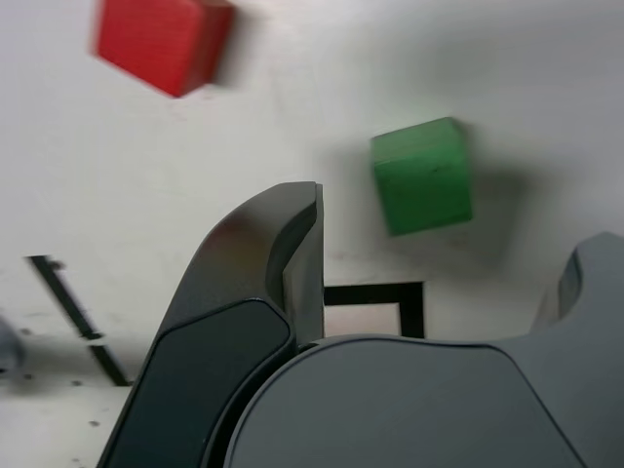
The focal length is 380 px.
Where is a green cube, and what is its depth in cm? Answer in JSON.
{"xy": [423, 175], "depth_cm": 15.8}
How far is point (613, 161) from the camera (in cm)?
18.5
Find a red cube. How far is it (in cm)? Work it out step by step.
Location: (163, 40)
Endpoints: (92, 49), (226, 49)
Apparent size = 226 − 92 = 134 px
True size ≈ 5.9 cm
Depth = focal length × true size ÷ apparent size = 380 × 5.9 ÷ 134 = 16.7 cm
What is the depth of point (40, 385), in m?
0.373
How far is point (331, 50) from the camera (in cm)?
17.8
